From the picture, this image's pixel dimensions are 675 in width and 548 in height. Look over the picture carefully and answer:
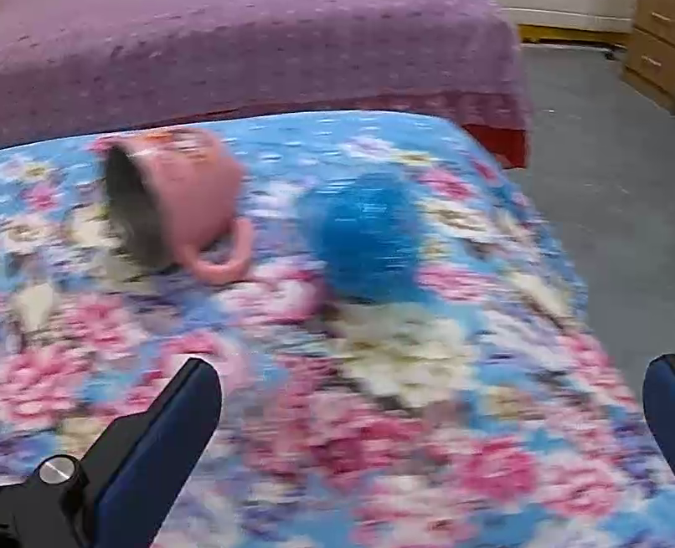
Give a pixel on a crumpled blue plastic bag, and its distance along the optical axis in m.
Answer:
[363, 234], 0.238 m

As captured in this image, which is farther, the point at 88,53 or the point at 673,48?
the point at 673,48

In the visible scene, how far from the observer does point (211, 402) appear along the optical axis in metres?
0.112

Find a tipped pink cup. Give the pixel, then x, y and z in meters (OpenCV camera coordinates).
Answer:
(174, 197), at (-0.086, -0.038, 0.260)

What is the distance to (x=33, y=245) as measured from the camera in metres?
0.309

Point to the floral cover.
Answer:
(344,523)

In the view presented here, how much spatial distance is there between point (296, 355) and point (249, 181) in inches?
5.90

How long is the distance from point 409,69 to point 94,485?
3.135 ft

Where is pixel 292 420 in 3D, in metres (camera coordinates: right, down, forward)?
(-0.021, 0.064, 0.220)

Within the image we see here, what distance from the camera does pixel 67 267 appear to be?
0.296m

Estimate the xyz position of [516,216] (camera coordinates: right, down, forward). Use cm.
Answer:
(13.7, -4.4, 38.2)

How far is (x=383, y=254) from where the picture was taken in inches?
9.47

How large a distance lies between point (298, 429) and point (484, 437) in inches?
3.10

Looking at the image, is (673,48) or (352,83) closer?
(352,83)

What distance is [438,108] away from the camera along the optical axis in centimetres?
96.9

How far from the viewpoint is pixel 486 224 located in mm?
318

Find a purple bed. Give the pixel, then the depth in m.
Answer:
[161, 38], 0.827 m

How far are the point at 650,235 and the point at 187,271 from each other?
3.832ft

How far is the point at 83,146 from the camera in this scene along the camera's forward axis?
38.0 cm

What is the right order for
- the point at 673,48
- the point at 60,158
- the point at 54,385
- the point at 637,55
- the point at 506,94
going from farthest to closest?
the point at 637,55, the point at 673,48, the point at 506,94, the point at 60,158, the point at 54,385

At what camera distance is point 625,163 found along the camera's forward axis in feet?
4.454
